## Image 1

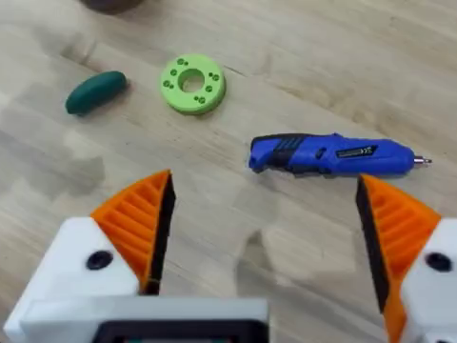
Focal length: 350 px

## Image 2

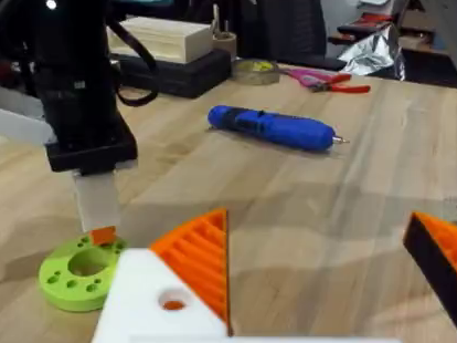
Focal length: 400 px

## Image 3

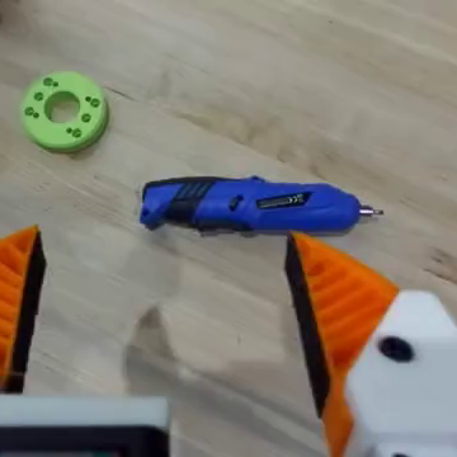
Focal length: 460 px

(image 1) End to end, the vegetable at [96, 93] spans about 9.2 cm.
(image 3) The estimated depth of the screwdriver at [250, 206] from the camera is 42.2 cm.
